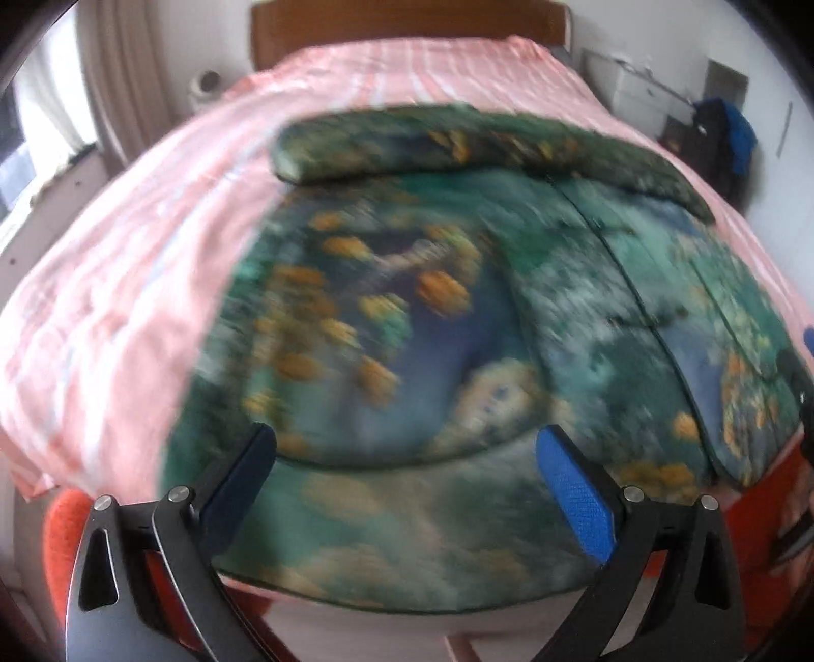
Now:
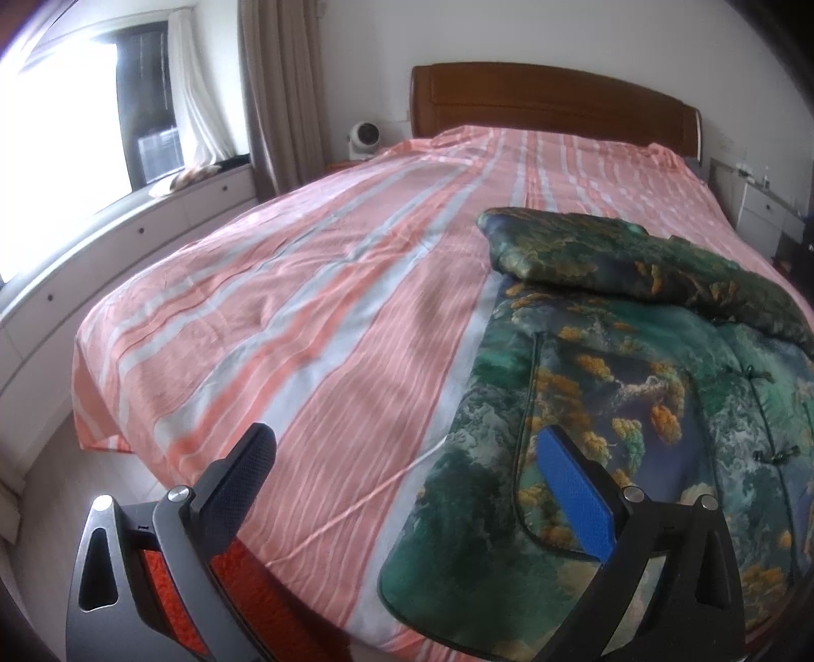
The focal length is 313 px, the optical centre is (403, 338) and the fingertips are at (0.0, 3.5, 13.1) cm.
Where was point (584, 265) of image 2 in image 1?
[362, 150]
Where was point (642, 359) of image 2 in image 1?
[417, 227]
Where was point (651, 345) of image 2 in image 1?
[438, 211]
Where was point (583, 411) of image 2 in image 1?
[326, 300]
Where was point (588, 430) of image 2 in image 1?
[328, 317]
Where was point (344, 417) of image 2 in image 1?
[138, 368]
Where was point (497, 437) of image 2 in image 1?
[227, 349]
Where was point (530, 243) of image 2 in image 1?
[305, 144]
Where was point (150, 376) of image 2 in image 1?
[25, 396]
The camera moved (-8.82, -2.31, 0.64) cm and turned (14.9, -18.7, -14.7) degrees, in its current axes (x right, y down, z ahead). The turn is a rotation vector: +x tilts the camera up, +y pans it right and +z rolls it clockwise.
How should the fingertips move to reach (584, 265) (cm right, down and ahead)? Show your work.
Match in image 1: (362, 150)
Lens distortion: too large to triangulate
Depth ≈ 26.0 cm
Right of the camera ≈ 17.5 cm
Down from the camera ≈ -7.0 cm
From the fingertips = (right, down, depth) - fingertips = (17.5, -7.0, 26.0) - (0.0, 3.5, 13.1) = (17.5, -10.5, 12.9) cm
Between the fingers? no
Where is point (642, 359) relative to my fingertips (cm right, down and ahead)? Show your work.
Match in image 1: (417, 227)
Lens distortion: too large to triangulate
Depth ≈ 17.3 cm
Right of the camera ≈ 16.9 cm
Down from the camera ≈ 1.5 cm
From the fingertips = (right, down, depth) - fingertips = (16.9, 1.5, 17.3) - (0.0, 3.5, 13.1) = (16.9, -2.0, 4.2) cm
Between the fingers? no
